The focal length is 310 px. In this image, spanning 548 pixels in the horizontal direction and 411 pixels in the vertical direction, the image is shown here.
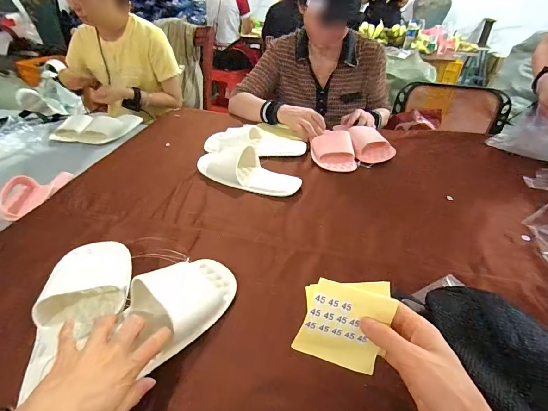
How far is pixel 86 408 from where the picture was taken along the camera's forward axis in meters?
0.258

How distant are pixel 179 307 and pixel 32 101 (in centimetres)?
144.3

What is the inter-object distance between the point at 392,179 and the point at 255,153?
1.038 ft

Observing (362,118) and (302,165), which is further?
(362,118)

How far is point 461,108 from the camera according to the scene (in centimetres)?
192.1

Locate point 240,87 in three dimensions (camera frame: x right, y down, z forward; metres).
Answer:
(-0.110, -0.387, 1.008)

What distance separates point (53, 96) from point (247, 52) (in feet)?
4.789

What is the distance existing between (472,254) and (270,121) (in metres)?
0.637

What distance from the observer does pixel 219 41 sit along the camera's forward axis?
237.8 cm

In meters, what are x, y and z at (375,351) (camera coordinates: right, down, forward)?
(0.104, 0.149, 0.316)

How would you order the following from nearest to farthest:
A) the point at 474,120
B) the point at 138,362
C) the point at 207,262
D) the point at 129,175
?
the point at 138,362 < the point at 207,262 < the point at 129,175 < the point at 474,120

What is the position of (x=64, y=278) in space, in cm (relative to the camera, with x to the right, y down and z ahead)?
(-27.6, 9.6, 40.5)

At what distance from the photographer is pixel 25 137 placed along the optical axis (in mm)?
995

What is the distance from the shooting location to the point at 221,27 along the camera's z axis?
2.325 m

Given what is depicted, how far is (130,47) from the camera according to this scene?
1117mm

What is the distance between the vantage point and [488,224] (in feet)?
1.877

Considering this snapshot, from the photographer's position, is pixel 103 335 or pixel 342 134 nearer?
pixel 103 335

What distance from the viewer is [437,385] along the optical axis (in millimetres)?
249

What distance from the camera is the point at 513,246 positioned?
0.527 meters

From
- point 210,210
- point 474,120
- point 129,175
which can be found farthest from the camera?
point 474,120

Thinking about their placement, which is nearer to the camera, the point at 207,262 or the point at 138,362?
the point at 138,362

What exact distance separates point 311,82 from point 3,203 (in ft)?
2.878

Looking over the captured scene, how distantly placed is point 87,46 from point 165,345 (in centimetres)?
121.3
